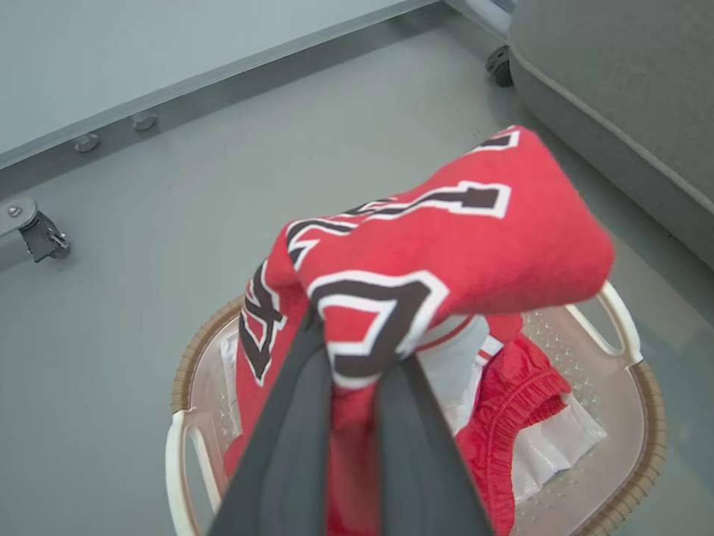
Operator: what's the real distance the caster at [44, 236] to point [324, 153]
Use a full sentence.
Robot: The segment joining the caster at [44, 236] and point [324, 153] has a length of 38.1 cm.
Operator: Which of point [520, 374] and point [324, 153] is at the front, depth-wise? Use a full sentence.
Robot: Between point [324, 153] and point [520, 374], the nearer to the camera turns out to be point [520, 374].
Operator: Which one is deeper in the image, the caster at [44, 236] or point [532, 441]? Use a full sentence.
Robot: Of point [532, 441] and the caster at [44, 236], the one sitting further away is the caster at [44, 236].
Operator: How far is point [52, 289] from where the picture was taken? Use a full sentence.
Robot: Point [52, 289] lies at roughly 44.4 cm from the camera.
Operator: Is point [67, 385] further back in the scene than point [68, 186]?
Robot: No
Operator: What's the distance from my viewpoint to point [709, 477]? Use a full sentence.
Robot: The camera is separated from point [709, 477] by 34.3 cm.
